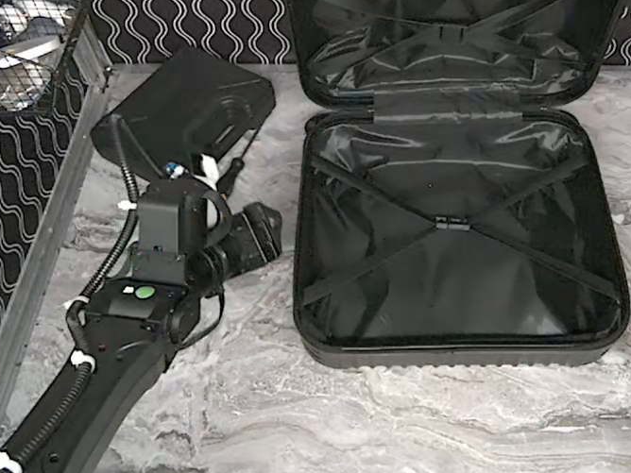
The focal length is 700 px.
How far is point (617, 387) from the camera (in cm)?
88.6
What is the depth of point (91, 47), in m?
1.202
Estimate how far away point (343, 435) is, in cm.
85.2
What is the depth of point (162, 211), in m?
0.637
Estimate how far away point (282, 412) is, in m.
0.867
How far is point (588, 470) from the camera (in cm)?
82.2
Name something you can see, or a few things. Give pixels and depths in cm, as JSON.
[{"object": "silver items in basket", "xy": [16, 67], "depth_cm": 74.9}]
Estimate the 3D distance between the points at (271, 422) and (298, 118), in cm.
48.0
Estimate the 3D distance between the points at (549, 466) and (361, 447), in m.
0.221
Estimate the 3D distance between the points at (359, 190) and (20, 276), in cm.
51.9
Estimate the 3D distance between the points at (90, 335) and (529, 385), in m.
0.542
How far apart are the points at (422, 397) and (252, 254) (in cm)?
29.7
